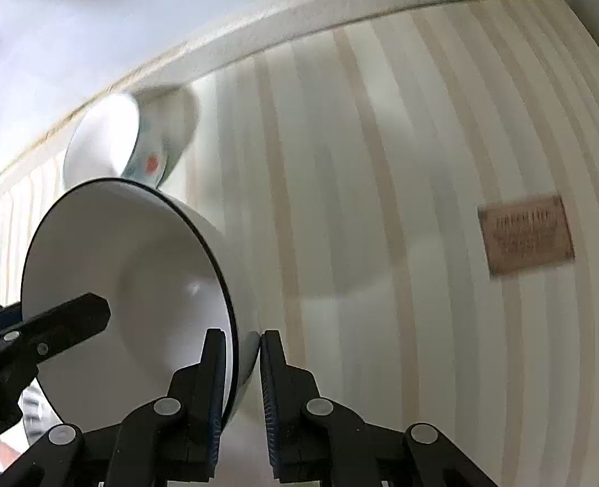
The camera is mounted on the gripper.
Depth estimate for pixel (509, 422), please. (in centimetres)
18.3 centimetres
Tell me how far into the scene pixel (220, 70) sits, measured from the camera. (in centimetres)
31.2 centimetres
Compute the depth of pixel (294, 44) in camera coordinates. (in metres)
0.288 metres
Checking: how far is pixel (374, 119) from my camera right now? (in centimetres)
25.2 centimetres
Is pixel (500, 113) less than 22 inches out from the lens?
Yep
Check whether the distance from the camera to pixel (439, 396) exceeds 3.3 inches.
Yep
